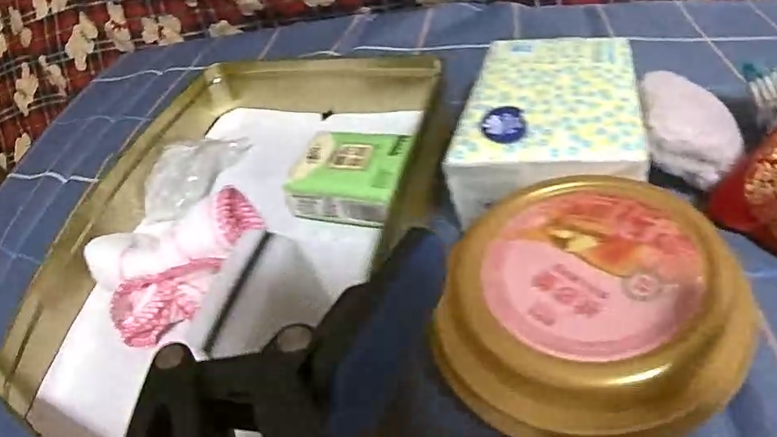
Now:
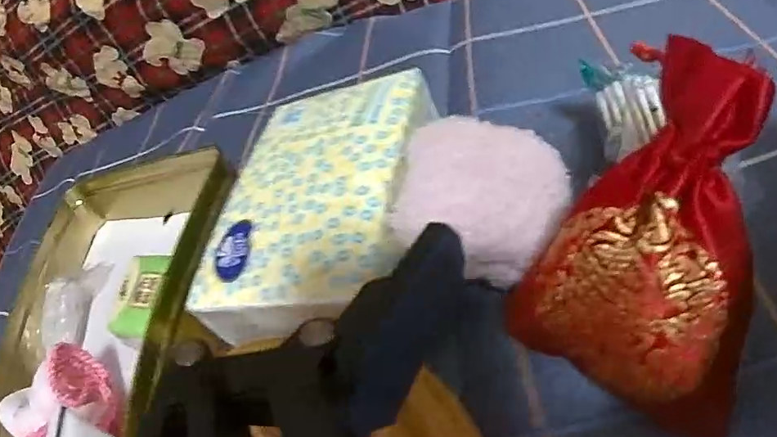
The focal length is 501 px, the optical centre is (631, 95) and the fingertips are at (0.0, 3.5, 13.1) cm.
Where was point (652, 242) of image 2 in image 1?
out of view
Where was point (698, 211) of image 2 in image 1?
out of view
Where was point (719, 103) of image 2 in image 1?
out of view
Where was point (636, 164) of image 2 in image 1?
out of view
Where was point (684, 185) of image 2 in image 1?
out of view
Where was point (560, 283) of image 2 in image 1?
[766, 169]
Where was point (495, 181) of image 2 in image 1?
[708, 113]
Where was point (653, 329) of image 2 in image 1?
out of view
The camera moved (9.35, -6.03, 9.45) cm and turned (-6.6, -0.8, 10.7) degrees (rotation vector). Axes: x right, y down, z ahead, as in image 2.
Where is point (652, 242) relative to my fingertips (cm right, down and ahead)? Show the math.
Same point in image 1: out of view, so can't triangulate
Depth by eye ≈ 12.6 cm
Right of the camera = (x - centre x) · depth / focal length = (652 - 631) · 12.6 / 501 = 0.5 cm
Down from the camera = (y - centre y) · depth / focal length = (242 - 95) · 12.6 / 501 = 3.7 cm
Offset = (right, down, depth) - fingertips = (0.5, 3.7, 12.6) - (0.0, 3.5, 13.1) = (0.5, 0.2, -0.5) cm
If I closed now, would that point be between the fingertips? yes
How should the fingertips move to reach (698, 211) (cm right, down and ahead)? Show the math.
Same point in image 1: out of view, so can't triangulate
Depth by eye ≈ 12.9 cm
Right of the camera = (x - centre x) · depth / focal length = (698 - 631) · 12.9 / 501 = 1.7 cm
Down from the camera = (y - centre y) · depth / focal length = (211 - 95) · 12.9 / 501 = 3.0 cm
Offset = (right, down, depth) - fingertips = (1.7, 3.0, 12.9) - (0.0, 3.5, 13.1) = (1.7, -0.5, -0.2) cm
If I closed now, would that point be between the fingertips? yes
